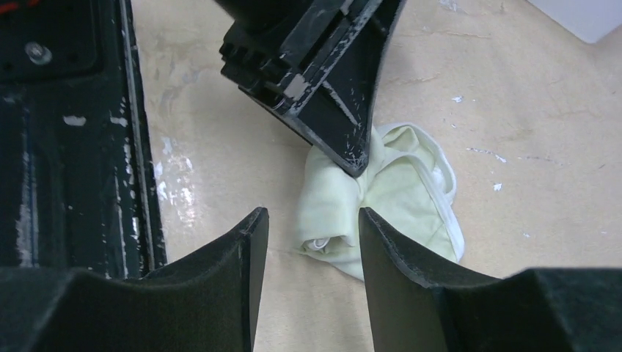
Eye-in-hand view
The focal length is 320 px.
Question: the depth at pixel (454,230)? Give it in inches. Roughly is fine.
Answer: Its depth is about 8 in.

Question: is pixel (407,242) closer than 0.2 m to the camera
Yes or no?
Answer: yes

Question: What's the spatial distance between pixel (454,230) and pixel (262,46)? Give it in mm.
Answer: I'd say 162 mm.

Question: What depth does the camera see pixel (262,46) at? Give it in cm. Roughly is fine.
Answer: 13 cm or so.

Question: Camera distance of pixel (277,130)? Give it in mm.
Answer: Its depth is about 226 mm.

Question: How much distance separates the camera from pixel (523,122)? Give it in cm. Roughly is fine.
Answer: Around 24 cm.

